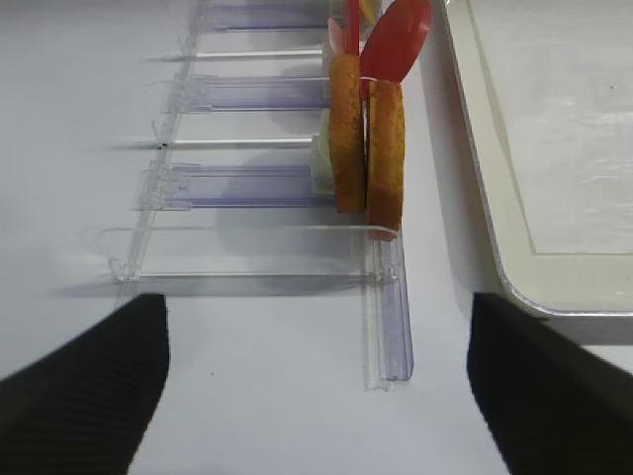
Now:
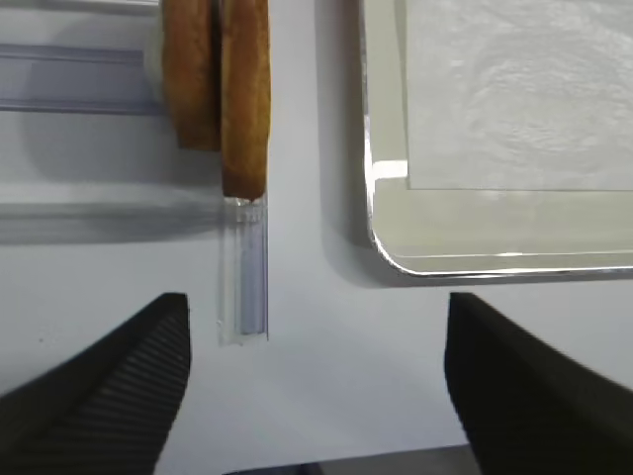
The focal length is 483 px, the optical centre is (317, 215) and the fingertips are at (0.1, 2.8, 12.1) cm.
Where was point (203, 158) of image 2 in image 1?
[348, 237]
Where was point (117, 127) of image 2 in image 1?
[285, 216]
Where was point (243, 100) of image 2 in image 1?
[386, 129]
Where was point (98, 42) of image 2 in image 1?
[275, 164]
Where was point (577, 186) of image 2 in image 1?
out of view
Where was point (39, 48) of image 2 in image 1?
[234, 170]
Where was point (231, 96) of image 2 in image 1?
[377, 130]
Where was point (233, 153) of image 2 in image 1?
[378, 173]
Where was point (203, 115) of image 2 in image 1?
[355, 155]
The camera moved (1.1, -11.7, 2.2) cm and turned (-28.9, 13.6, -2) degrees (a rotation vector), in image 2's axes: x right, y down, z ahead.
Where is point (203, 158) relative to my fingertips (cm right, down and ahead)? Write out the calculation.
Match in image 1: (348, 237)
Lens distortion: small
With the camera's turn undone = (348, 237) rotated by (28.9, -13.6, 2) degrees = (231, -27)
Shift in y = -27 - 158 = -185 px
Pixels from centre = -27 - 215 = -242 px
Depth = (focal length * move down - pixels from centre * move ahead) / shift = (483 * (-11.7) - (-242) * 2.2) / (-185) = (-5651.1 - (-532.4)) / (-185) = -5118.7 / (-185) = 27.7 cm
Right of the camera = (x - centre x) * depth / focal length = (203 - 317) * 27.7 / 483 = -6.5 cm
Down from the camera = (y - centre y) * depth / focal length = (158 - 215) * 27.7 / 483 = -3.3 cm
From the fingertips = (right, down, depth) - fingertips = (-6.5, -3.3, 27.7) - (0.1, 2.8, 12.1) = (-6.6, -6.1, 15.6) cm
Between the fingers? no
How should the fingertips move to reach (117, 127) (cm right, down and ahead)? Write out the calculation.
Match in image 1: (285, 216)
Lens distortion: small
With the camera's turn undone = (285, 216) rotated by (28.9, -13.6, 2) degrees = (154, -62)
Shift in y = -62 - 127 = -189 px
Pixels from centre = -62 - 215 = -277 px
Depth = (focal length * move down - pixels from centre * move ahead) / shift = (483 * (-11.7) - (-277) * 2.2) / (-189) = (-5651.1 - (-609.4)) / (-189) = -5041.7 / (-189) = 26.7 cm
Right of the camera = (x - centre x) * depth / focal length = (117 - 317) * 26.7 / 483 = -11.1 cm
Down from the camera = (y - centre y) * depth / focal length = (127 - 215) * 26.7 / 483 = -4.9 cm
From the fingertips = (right, down, depth) - fingertips = (-11.1, -4.9, 26.7) - (0.1, 2.8, 12.1) = (-11.2, -7.7, 14.6) cm
Between the fingers? no
